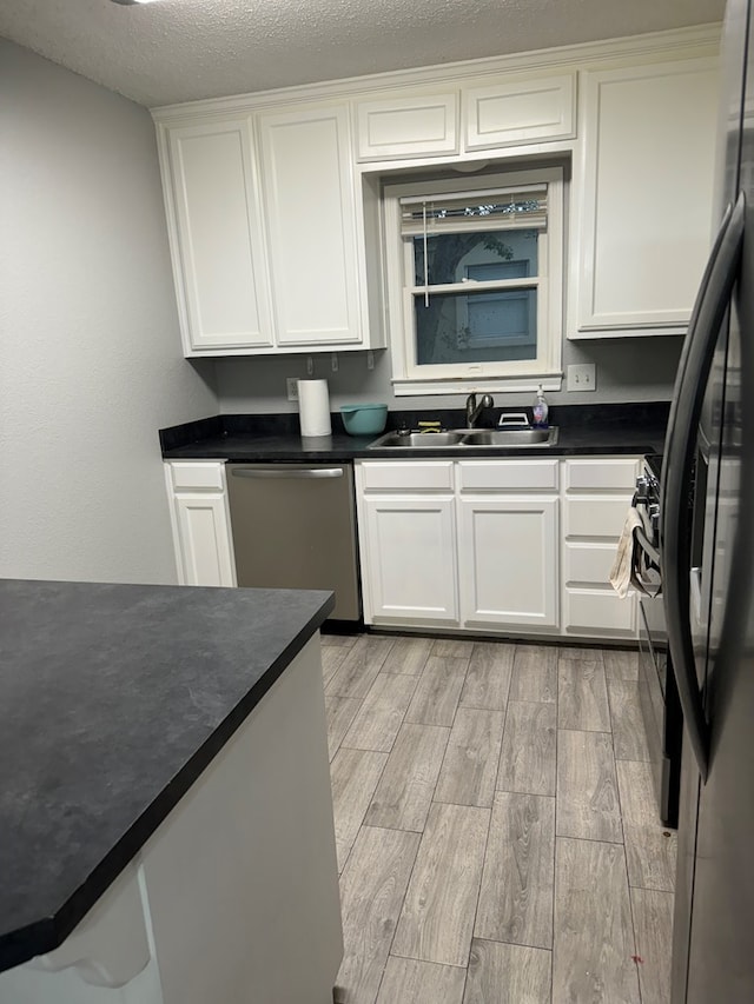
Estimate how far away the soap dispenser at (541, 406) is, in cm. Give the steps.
Opposite edges: (540, 384), (540, 428)
True span ≈ 20.1 cm
Span in the image = 428 - 384 = 44 px
Focal length ≈ 690 px
Distance = focal length * true span / span in the image = 690 * 20.1 / 44 = 315.2 cm
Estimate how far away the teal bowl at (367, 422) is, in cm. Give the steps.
Opposite edges: (340, 413), (388, 413)
True span ≈ 23.3 cm
Span in the image = 388 - 340 = 48 px
Distance = focal length * true span / span in the image = 690 * 23.3 / 48 = 334.9 cm
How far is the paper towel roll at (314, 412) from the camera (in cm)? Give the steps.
Opposite edges: (311, 379), (316, 438)
True span ≈ 29.1 cm
Span in the image = sqrt((316 - 311)^2 + (438 - 379)^2) = 59 px
Distance = focal length * true span / span in the image = 690 * 29.1 / 59 = 340.3 cm
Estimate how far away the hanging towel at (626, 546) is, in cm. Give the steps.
Opposite edges: (632, 506), (619, 597)
True span ≈ 28.9 cm
Span in the image = sqrt((632 - 619)^2 + (597 - 506)^2) = 92 px
Distance = focal length * true span / span in the image = 690 * 28.9 / 92 = 216.8 cm
